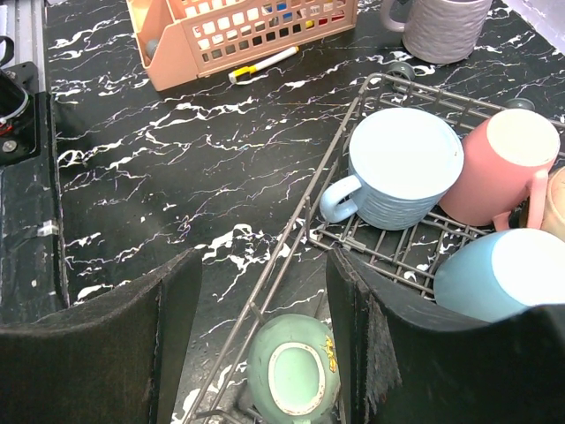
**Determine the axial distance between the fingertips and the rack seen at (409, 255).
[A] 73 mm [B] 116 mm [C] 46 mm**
B

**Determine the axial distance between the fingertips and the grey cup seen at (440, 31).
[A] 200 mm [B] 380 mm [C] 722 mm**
B

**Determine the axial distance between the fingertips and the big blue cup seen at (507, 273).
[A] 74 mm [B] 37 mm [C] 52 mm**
B

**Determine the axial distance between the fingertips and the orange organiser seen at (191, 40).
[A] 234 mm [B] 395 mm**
B

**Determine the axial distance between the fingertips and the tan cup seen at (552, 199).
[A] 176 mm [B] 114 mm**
B

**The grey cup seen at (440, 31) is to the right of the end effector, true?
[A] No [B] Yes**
B

